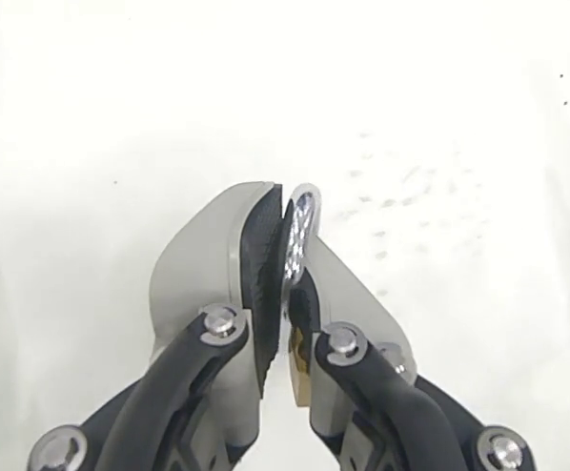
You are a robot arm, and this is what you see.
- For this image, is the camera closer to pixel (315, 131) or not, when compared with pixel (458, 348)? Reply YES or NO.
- YES
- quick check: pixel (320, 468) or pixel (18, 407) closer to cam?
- pixel (18, 407)
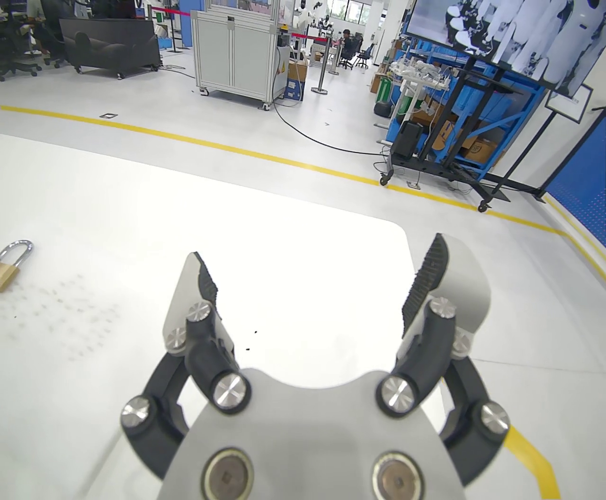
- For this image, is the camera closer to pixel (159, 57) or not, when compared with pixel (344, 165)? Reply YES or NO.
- NO
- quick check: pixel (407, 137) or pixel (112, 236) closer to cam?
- pixel (112, 236)
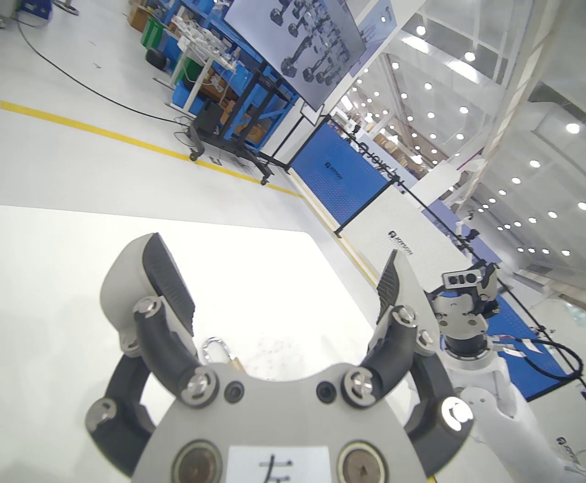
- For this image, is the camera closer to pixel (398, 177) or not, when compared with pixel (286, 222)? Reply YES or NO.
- NO
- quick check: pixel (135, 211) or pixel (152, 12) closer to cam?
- pixel (135, 211)
